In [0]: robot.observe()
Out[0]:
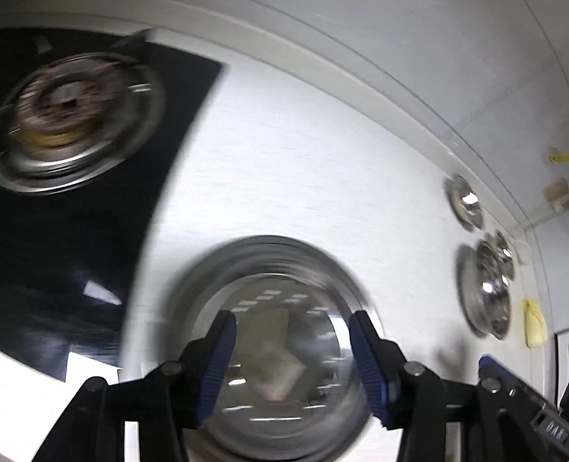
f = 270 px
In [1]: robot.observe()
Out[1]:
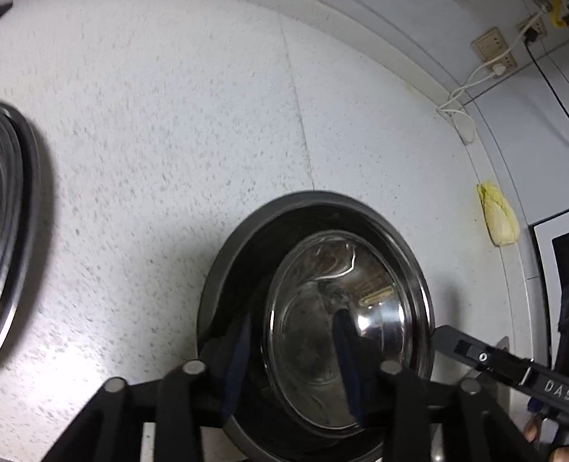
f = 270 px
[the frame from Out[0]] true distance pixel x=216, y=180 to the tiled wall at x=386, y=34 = 0.329 metres.
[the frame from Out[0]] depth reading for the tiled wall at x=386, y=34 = 0.305 metres.
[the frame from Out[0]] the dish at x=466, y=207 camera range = 0.480 metres.
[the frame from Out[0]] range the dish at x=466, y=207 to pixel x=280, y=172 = 0.432 metres.
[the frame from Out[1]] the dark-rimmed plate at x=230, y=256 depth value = 0.126 metres.
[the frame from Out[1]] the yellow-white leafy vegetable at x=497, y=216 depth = 0.429 metres.
